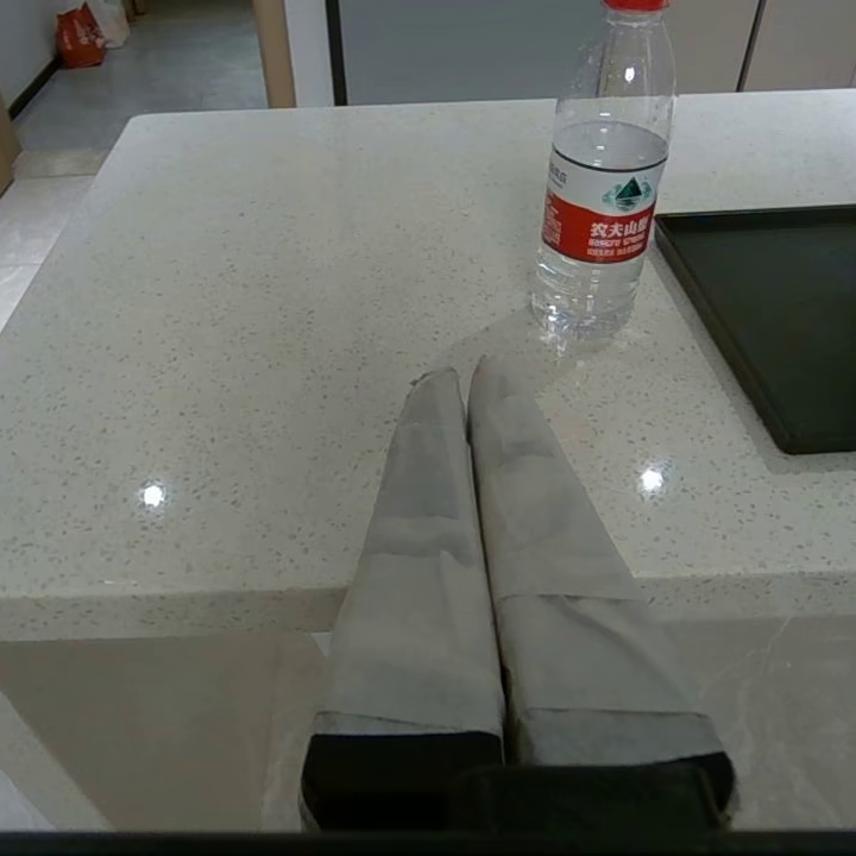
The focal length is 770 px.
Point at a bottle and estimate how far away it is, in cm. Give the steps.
Pixel: (600, 178)
Edge pixels: (547, 167), (660, 184)
Span in the image = √((660 − 547)² + (184 − 167)²) = 114 px
True span ≈ 6.2 cm
Depth = focal length × true span ÷ span in the image = 770 × 6.2 ÷ 114 = 41.9 cm
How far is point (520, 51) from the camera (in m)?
1.730
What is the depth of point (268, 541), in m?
0.378
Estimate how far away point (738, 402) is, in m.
0.439
